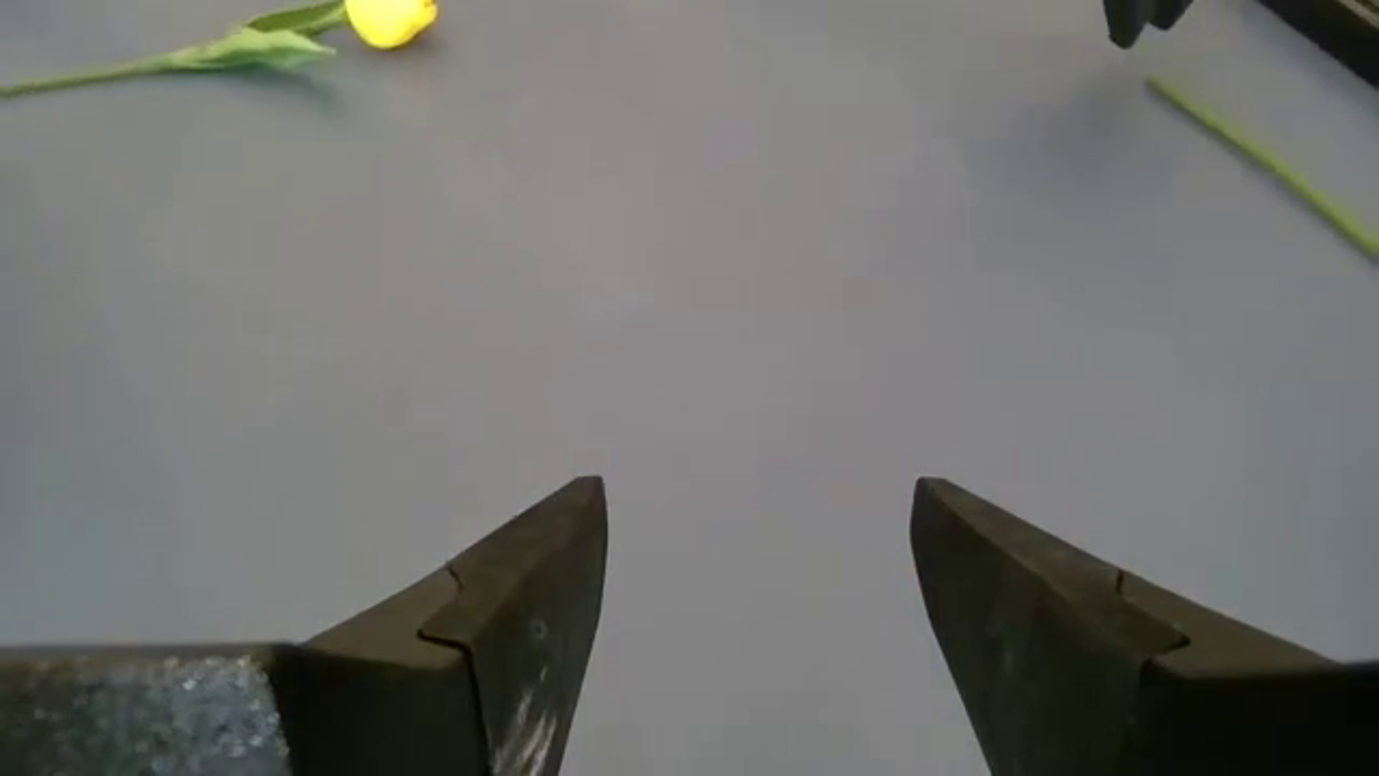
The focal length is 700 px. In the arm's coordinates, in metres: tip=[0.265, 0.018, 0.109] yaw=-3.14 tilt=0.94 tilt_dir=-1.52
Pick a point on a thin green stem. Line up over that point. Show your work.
Thin green stem: at (1328, 208)
Going straight down, the gripper lands at: (761, 664)
Offset right in the image ≈ 0.244 m
Offset up in the image ≈ 0.180 m
Image right, in the arm's axes = (cos(yaw), sin(yaw)) = (cos(-3.14), sin(-3.14)) = (-1.000, -0.002)
Image up, in the arm's axes = (-sin(yaw), cos(yaw)) = (0.002, -1.000)
Move = offset right × image right + offset up × image up = 0.244 × (-1.000, -0.002) + 0.180 × (0.002, -1.000) = (-0.244, -0.180) m
Target = tip + move = (0.265, 0.018) + (-0.244, -0.180) = (0.021, -0.162) m
Distance to move = √((-0.244)² + (-0.180)²) = 0.303 m
Lined up before the move (within 0.02 m)? 0.303 ≥ 0.02, so no
